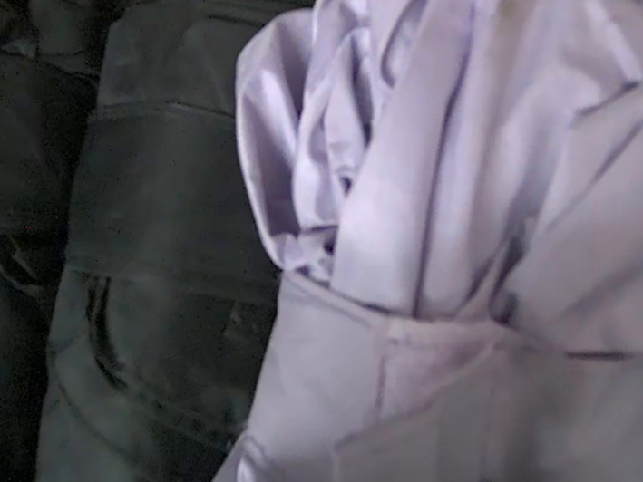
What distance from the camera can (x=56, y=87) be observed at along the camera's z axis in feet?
0.402

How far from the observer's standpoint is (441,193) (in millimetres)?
74

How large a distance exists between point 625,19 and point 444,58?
24 mm

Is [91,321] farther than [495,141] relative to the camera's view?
Yes

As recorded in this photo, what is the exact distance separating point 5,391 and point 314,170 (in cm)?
7.8

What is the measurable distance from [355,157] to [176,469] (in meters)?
0.062

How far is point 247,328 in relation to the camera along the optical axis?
108 millimetres

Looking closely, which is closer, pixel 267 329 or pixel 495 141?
pixel 495 141

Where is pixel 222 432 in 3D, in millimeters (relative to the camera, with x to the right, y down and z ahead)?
(-16, 30, 108)

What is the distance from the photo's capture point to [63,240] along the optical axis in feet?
0.413

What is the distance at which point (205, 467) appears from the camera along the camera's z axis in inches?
4.29

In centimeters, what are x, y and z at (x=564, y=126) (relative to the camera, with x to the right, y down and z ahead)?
(3.0, -1.3, 7.3)

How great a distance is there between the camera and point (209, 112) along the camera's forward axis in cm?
10.9

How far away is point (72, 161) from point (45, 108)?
0.035ft

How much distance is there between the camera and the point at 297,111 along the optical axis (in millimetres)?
92

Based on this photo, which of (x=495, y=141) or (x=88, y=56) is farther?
(x=88, y=56)

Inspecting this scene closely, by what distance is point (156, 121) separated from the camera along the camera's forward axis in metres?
0.113

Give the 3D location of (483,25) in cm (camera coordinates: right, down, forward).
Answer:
(2.0, -2.5, 7.3)

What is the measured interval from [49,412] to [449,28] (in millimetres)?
96

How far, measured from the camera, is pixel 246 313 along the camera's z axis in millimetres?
108

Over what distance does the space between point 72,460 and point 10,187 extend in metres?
0.048
